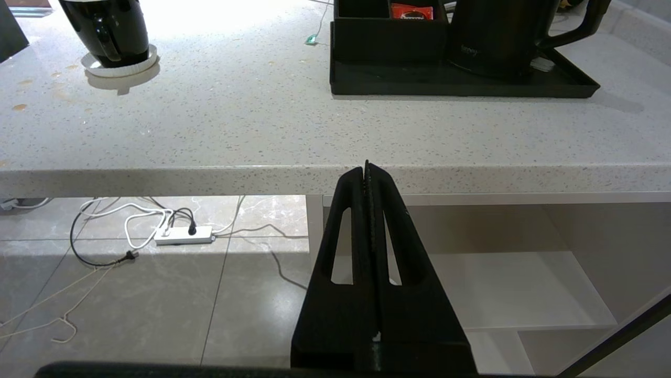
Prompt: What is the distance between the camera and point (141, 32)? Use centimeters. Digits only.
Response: 46.1

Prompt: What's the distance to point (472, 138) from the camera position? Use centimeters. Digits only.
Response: 35.0

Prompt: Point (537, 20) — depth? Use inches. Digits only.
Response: 16.3

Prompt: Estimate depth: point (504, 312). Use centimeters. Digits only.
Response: 59.3

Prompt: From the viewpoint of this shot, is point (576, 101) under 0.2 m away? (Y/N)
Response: N

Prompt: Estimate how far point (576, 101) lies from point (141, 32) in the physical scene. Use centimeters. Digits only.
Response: 57.6

